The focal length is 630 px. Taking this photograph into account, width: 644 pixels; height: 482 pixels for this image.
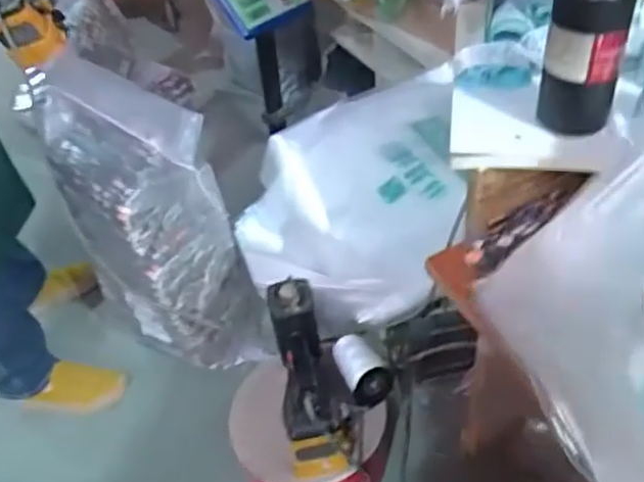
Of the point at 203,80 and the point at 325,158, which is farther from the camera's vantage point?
the point at 203,80

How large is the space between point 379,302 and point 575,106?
43.2 cm

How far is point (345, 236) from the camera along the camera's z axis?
108.2 cm

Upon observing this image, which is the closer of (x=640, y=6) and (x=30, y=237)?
(x=640, y=6)

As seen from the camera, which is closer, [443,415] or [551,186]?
[551,186]

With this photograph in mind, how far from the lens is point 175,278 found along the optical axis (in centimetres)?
110.2

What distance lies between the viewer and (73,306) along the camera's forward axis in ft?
4.56

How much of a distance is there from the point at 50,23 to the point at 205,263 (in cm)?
48.2

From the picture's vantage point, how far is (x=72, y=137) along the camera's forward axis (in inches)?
40.76

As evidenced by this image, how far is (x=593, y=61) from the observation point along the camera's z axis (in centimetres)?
63.6

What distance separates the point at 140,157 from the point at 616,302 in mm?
748

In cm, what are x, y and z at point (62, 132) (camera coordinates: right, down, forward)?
(-42.0, -17.9, 105.2)

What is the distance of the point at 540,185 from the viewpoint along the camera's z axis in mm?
768

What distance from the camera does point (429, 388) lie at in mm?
1194

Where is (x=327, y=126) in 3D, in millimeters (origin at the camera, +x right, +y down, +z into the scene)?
(13, -236, 1290)

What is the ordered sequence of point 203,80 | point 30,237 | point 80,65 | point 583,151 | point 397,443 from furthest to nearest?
point 203,80, point 30,237, point 397,443, point 80,65, point 583,151

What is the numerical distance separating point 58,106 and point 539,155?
2.621 feet

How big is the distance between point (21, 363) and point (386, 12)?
1047 millimetres

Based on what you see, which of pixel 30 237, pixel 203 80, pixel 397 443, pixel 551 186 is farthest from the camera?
pixel 203 80

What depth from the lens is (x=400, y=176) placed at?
3.660 feet

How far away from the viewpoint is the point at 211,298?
1.20 m

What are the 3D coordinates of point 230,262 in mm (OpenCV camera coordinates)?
(-172, 41, 1224)

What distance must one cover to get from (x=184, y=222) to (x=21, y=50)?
0.38m
